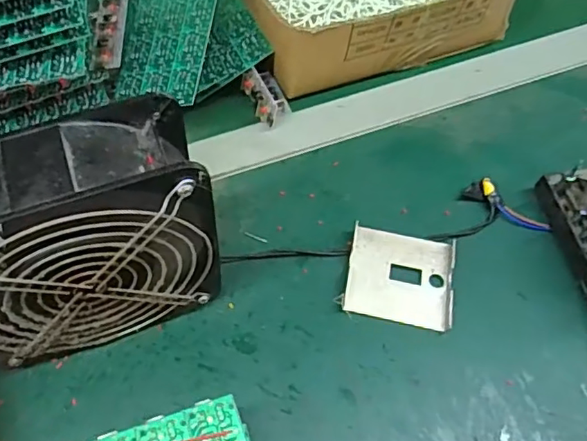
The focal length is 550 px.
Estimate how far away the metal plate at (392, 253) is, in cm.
37.5
